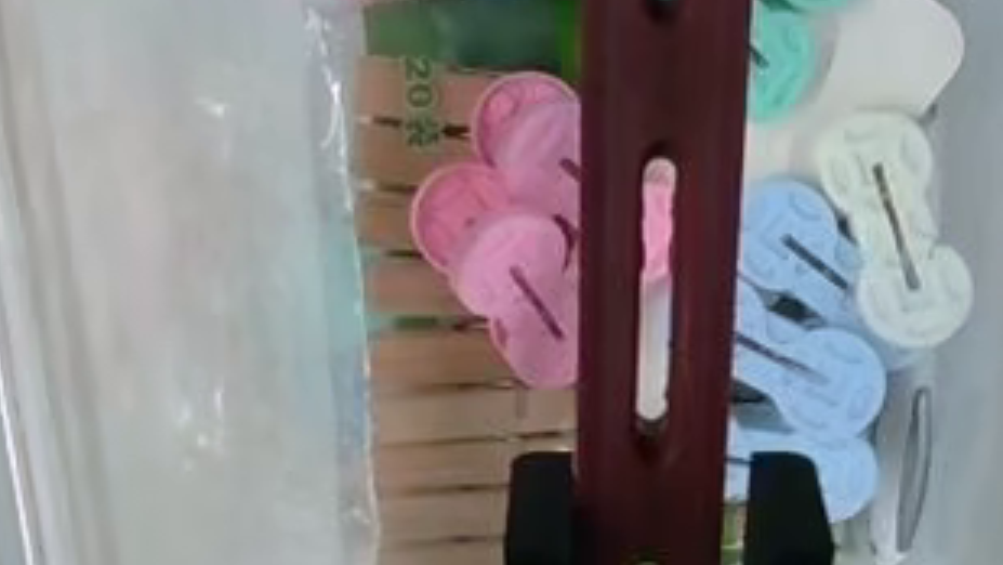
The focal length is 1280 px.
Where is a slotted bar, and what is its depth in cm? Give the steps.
Pixel: (663, 63)
Edge pixels: (585, 173), (737, 176)
Span in pixels = √((737 − 585)² + (176 − 173)²) = 152 px
Real span ≈ 1.9 cm
Distance = focal length × real span / span in pixels = 1280 × 1.9 / 152 = 16.0 cm
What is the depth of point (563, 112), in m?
0.281
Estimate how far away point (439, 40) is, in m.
0.290
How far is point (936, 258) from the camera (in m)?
0.294
